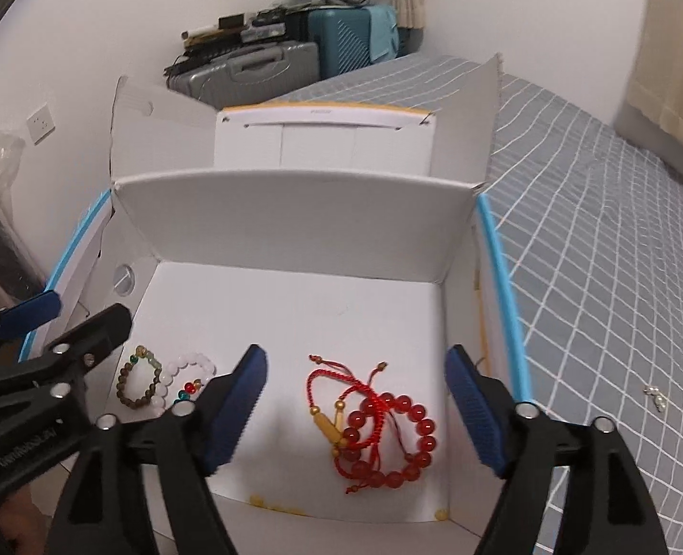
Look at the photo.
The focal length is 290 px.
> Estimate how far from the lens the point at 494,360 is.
5.6 inches
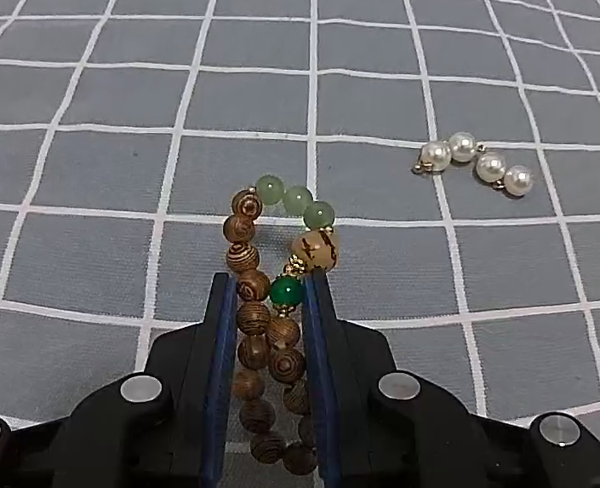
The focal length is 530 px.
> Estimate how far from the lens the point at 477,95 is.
8.6 inches
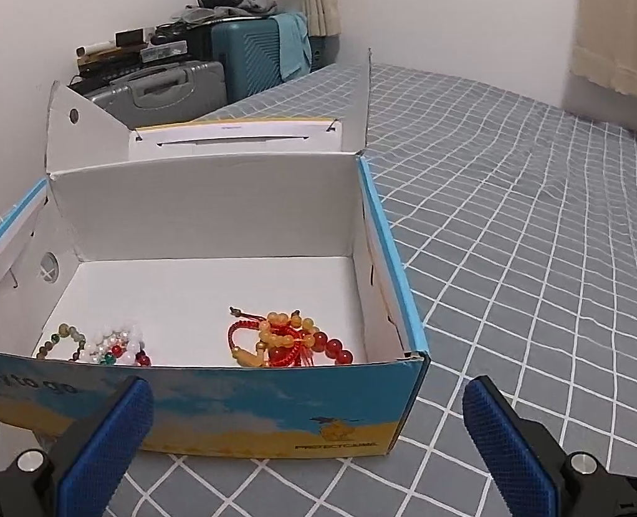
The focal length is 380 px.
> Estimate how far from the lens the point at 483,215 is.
20.7 inches
